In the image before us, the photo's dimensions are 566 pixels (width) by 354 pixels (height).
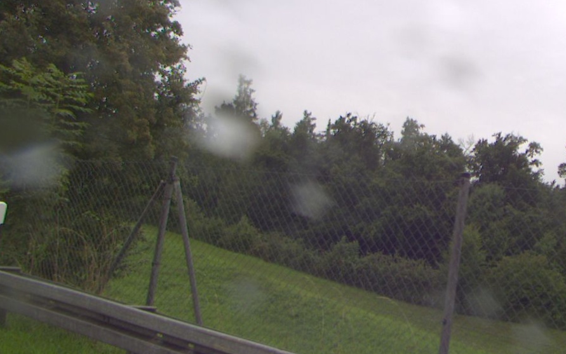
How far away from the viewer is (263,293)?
150 ft

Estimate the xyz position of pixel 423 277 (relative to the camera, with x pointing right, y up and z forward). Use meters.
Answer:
(10.65, -7.38, 46.75)

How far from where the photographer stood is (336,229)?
75.5 meters

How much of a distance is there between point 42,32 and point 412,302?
3620 centimetres

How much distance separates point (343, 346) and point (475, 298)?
43.6 feet

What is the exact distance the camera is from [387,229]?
231 feet

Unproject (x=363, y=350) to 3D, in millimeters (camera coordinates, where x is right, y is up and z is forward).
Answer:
(4391, -9318, 34326)

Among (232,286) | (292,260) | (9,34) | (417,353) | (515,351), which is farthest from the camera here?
(292,260)

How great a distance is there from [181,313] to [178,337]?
6.56m

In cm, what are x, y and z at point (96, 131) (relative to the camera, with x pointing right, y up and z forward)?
(-447, 100, 1700)

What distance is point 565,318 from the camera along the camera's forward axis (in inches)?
1526

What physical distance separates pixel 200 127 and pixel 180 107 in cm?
97

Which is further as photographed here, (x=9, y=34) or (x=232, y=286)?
(x=232, y=286)

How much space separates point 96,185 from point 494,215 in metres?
54.8

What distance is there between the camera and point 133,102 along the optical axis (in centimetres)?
1611

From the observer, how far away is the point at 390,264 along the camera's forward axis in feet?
163

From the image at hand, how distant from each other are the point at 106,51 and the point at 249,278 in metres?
34.0

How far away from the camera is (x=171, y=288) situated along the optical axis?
4948 cm

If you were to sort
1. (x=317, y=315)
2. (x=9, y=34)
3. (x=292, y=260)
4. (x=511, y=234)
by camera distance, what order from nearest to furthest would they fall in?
1. (x=9, y=34)
2. (x=317, y=315)
3. (x=292, y=260)
4. (x=511, y=234)

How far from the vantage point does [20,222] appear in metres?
6.61

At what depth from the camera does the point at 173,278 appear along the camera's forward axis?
2032 inches

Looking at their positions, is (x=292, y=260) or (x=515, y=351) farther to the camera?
(x=292, y=260)

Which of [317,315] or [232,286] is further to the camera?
[232,286]
